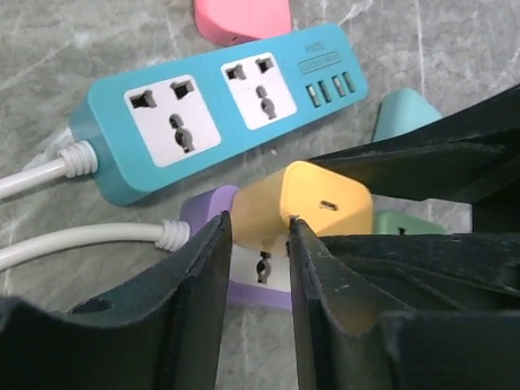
If I tell someone standing where the camera is to look left of the light blue charger at (159, 123) to find the yellow charger plug at (335, 204), is that correct advice?

no

Which way should the camera pan to push the light blue charger at (159, 123) out of the frame as quickly as possible: left or right?

right

